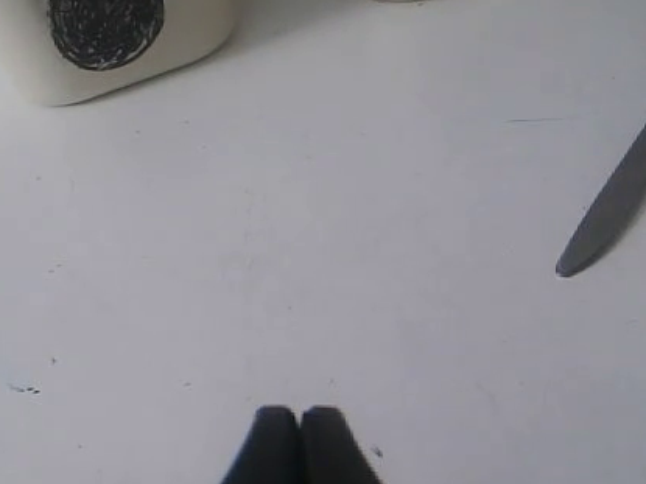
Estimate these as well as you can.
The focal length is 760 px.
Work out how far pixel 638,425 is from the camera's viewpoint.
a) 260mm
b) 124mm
a
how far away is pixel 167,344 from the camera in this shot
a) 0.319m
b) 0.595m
a
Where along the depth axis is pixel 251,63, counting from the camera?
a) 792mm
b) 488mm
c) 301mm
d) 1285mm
b
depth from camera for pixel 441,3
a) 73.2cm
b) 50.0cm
b
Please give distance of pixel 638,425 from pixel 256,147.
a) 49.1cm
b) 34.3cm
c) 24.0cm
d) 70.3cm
c
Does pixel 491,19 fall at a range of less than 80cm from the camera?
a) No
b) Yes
b
